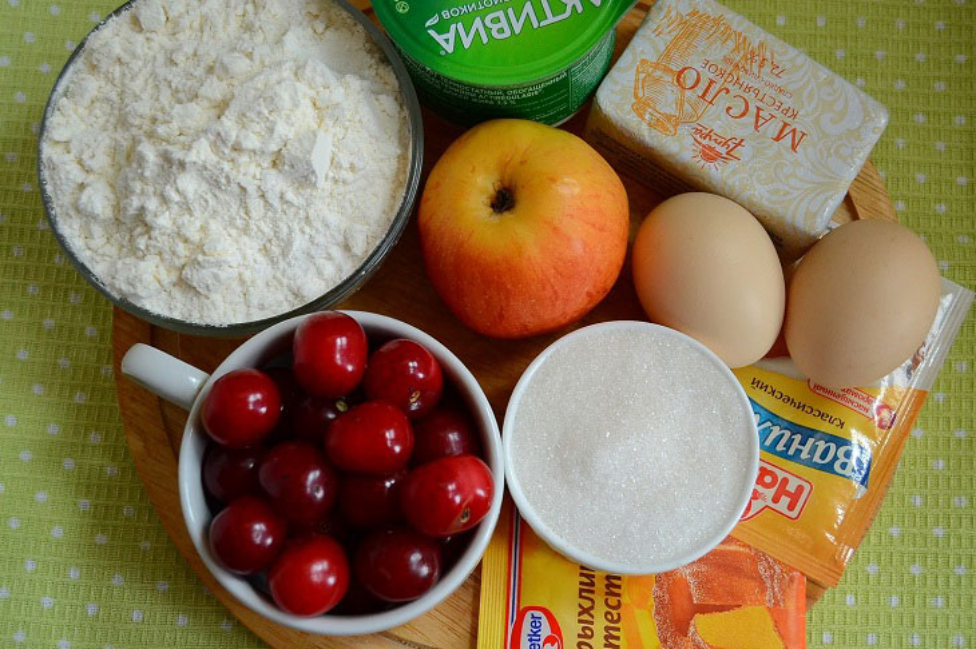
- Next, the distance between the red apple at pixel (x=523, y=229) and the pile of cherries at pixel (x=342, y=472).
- I get 93 mm.
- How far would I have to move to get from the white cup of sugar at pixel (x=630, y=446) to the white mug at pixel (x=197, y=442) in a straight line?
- Around 134 mm.
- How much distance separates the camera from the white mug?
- I'd say 385 mm.
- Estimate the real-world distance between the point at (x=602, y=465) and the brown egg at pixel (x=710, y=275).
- They're about 69 mm apart.
